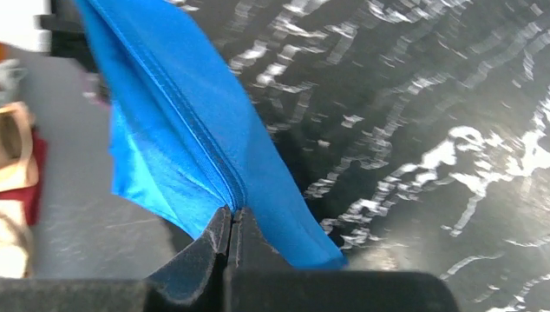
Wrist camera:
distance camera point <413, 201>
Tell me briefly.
The picture puts point <413, 201> at a depth of 338 mm.
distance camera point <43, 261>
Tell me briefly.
The picture puts point <43, 261> at a depth of 564 mm.
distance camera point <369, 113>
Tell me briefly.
The picture puts point <369, 113> at a depth of 360 mm.
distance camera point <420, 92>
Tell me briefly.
The picture puts point <420, 92> at a depth of 343 mm.
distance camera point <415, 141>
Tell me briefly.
The picture puts point <415, 141> at a depth of 341 mm.
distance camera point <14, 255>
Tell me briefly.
The picture puts point <14, 255> at a depth of 540 mm.
